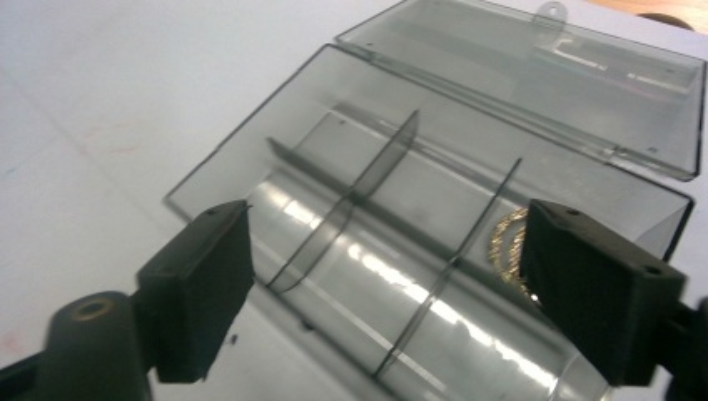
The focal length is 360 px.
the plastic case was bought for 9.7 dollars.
- Can you see whether the box at (351, 167) or the point at (191, 268) is farther from the camera?
- That's the box at (351, 167).
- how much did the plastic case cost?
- 9.7 dollars
- Where along the depth axis is the point at (346, 301), counting from the camera? Roughly is fine.
- Roughly 18 cm from the viewpoint.
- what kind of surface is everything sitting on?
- it's a flat white surface with a few faint marks on it.
- Is the point at (333, 161) farther from the camera than the point at (371, 331), or is it the other way around?
- My answer is the point at (333, 161).
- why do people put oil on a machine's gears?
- oil cuts down friction, so the gears run smoothly and wear out more slowly.
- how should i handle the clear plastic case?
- grip it gently and keep it level, since it's open and thin plastic can crack.
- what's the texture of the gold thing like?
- it looks twisted or linked, with lots of little shiny bumps.
